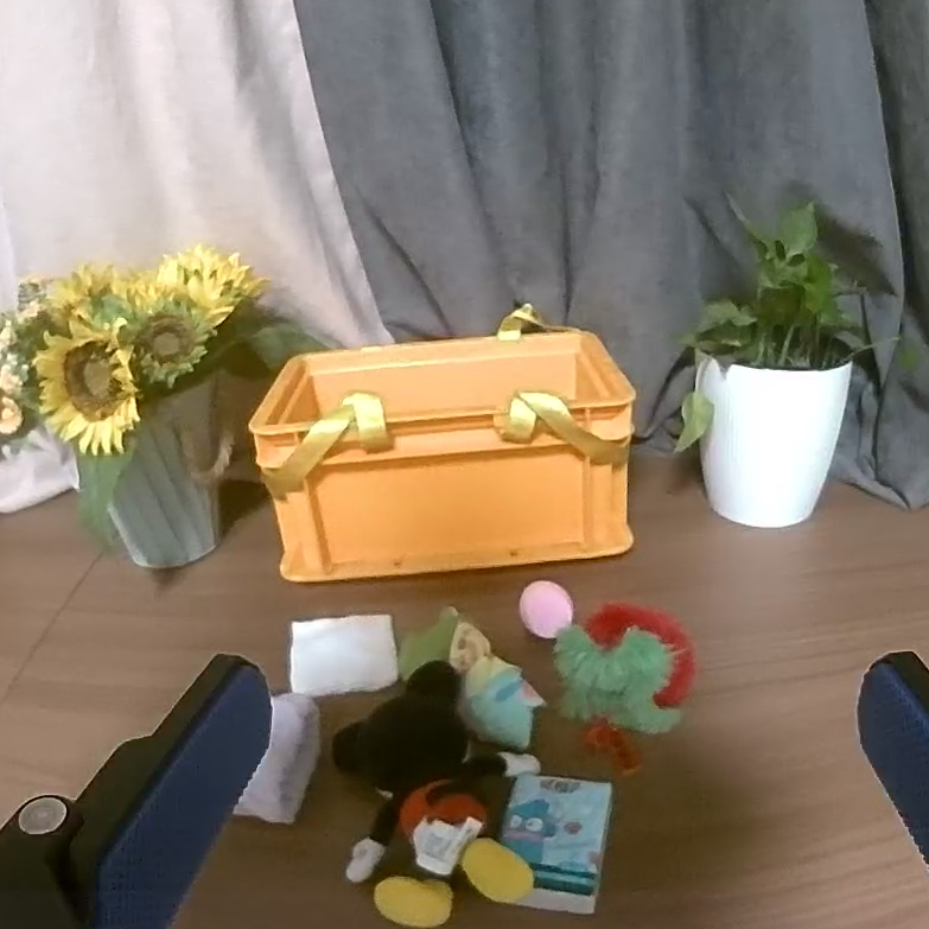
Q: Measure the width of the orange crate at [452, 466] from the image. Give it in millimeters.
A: 285 millimeters
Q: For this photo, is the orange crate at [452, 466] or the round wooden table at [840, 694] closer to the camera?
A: the round wooden table
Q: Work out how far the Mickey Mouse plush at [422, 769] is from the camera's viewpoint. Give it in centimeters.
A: 35.5 centimeters
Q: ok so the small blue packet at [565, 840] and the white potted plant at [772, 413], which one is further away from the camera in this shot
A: the white potted plant
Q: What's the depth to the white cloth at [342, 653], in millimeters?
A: 489 millimeters
